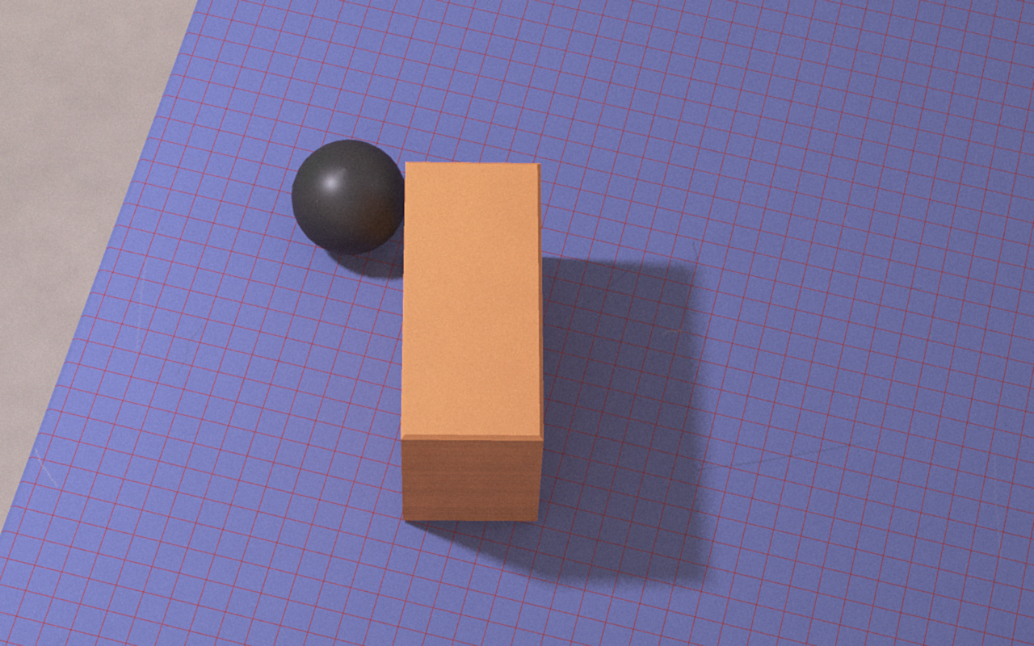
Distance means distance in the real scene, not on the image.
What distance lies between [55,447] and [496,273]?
0.592ft

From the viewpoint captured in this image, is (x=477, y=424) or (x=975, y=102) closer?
(x=477, y=424)

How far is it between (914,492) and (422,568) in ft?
0.605

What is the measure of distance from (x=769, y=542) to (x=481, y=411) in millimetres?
129

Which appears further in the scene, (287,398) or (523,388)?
(287,398)

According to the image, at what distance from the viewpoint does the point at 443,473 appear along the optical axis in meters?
1.013

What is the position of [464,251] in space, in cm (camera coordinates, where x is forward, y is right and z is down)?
(102.3, -1.9, -2.6)

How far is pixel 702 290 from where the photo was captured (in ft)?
3.605

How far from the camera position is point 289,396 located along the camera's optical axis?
1.073 metres

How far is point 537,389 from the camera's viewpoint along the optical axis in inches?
39.29

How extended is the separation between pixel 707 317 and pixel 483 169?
0.373ft

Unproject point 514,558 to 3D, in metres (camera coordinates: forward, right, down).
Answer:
(1.044, -0.001, 0.086)

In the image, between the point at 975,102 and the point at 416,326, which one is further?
the point at 975,102

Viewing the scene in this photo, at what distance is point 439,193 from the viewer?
103.5 cm

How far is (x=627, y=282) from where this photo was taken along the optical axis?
1.100 meters

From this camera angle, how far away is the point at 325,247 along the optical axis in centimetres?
108.3

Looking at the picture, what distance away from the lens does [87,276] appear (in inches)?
72.03
